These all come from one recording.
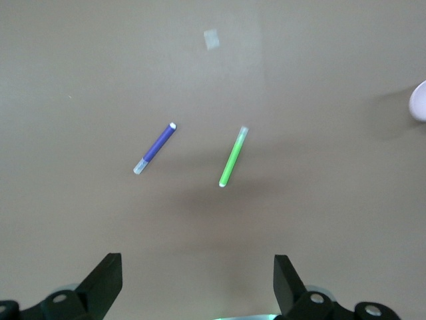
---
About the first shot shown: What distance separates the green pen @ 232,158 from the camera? 53.0 cm
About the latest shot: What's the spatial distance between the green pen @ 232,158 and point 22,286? 60.9 cm
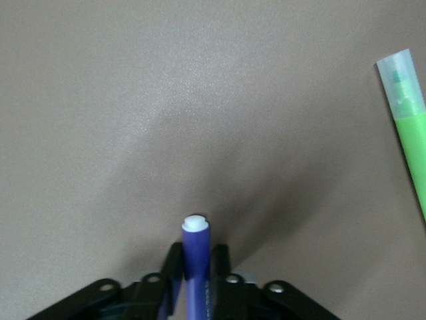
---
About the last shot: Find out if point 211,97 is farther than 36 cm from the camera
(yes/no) No
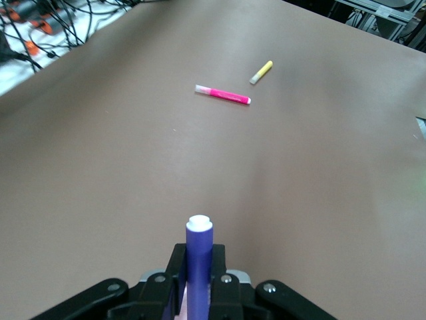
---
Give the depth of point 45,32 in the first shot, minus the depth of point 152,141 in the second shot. 33.5 cm
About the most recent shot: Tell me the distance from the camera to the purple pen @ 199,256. 14.5 cm
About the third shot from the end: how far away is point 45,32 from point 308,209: 63.7 cm
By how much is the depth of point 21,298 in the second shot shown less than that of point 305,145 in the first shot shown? 37.3 cm
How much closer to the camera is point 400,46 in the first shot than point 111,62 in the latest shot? 13.0 cm
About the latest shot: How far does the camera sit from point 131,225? 37.8 cm
